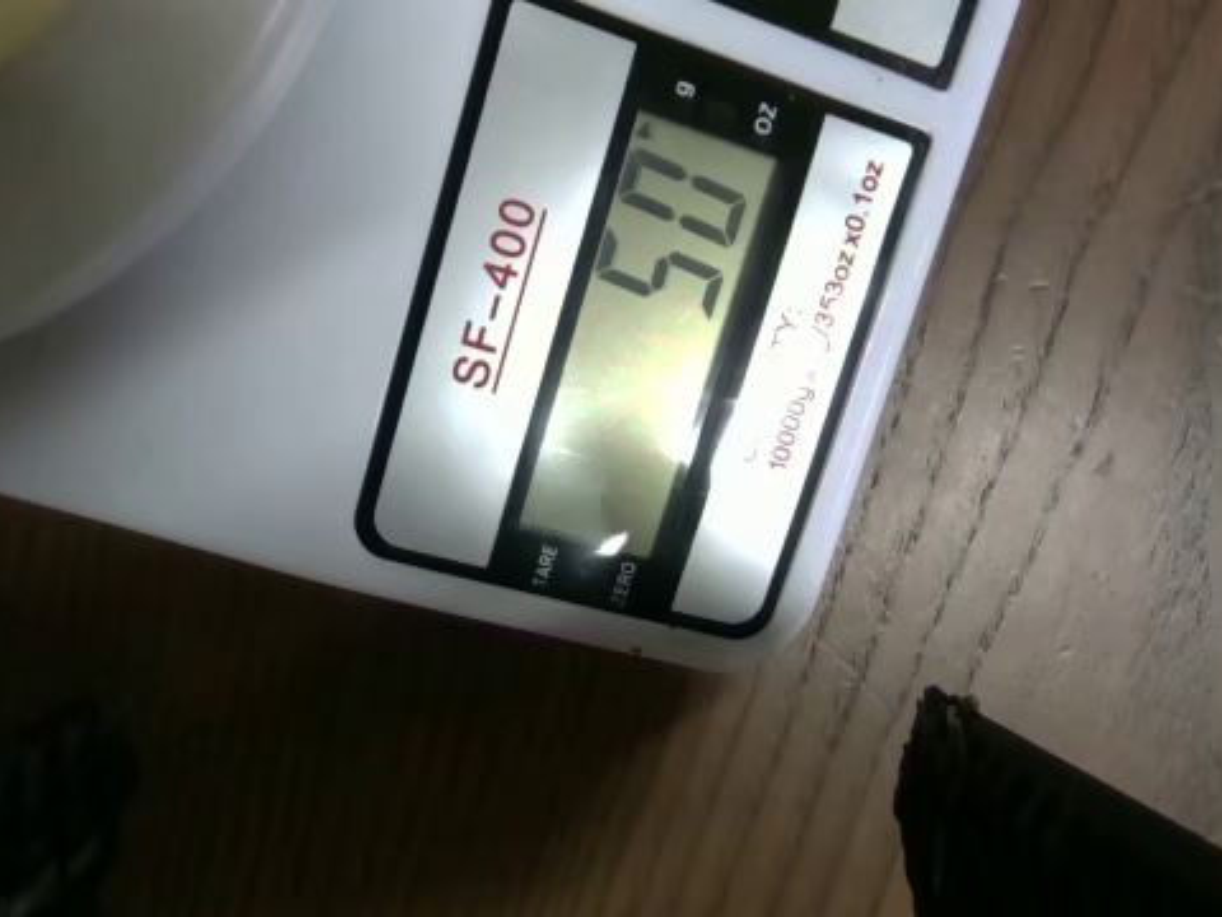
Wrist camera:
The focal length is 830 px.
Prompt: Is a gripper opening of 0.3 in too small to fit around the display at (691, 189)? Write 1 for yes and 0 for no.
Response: 1

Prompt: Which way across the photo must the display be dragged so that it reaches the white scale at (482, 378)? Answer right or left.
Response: left

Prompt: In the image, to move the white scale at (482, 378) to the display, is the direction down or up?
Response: up

